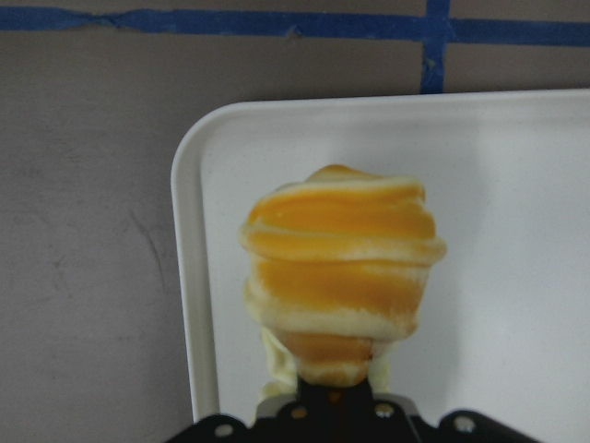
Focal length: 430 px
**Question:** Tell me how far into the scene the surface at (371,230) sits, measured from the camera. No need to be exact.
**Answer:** 127 millimeters.

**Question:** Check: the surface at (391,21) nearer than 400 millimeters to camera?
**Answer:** Yes.

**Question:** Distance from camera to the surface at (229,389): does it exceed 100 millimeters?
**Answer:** Yes.

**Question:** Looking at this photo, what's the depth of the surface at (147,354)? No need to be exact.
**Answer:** 217 millimeters.

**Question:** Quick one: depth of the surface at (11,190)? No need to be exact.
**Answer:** 202 millimeters.

